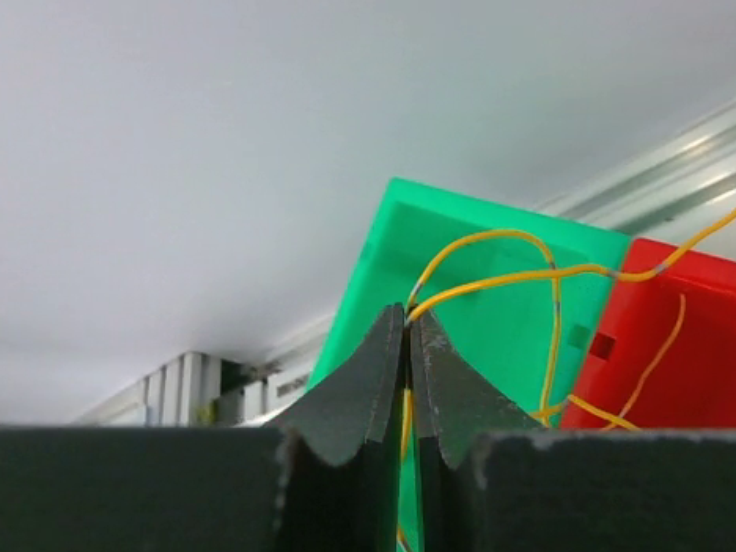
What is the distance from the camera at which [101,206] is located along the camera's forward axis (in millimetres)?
347

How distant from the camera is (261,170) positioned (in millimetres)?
325

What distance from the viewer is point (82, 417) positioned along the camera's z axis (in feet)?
2.173

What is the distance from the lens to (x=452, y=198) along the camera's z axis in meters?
0.247

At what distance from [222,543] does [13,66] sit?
28.0cm

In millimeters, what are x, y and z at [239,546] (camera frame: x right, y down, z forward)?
(-6, 13, 31)

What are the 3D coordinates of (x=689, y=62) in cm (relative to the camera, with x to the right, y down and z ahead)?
(14.4, -9.6, 26.3)

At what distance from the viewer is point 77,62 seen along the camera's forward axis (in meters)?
0.255

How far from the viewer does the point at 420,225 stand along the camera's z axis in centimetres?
26.1

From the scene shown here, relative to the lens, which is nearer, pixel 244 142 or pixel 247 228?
pixel 244 142

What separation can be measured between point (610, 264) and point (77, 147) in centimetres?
24.9

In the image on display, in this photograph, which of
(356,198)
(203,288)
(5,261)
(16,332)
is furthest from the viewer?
(16,332)

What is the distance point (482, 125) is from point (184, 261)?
0.706 feet

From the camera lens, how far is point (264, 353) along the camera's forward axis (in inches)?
21.17

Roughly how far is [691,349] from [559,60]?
13.3cm

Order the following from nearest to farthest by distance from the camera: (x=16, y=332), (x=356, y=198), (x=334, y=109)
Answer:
(x=334, y=109), (x=356, y=198), (x=16, y=332)

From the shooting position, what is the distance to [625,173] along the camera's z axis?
1.026 ft

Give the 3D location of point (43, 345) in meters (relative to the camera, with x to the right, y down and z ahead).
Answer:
(-0.260, 0.055, 0.514)

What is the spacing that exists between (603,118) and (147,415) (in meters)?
0.452

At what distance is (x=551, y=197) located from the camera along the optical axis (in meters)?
0.346

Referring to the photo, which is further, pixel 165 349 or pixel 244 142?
pixel 165 349

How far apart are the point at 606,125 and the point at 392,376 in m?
0.247

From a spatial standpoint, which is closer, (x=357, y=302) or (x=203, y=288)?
(x=357, y=302)
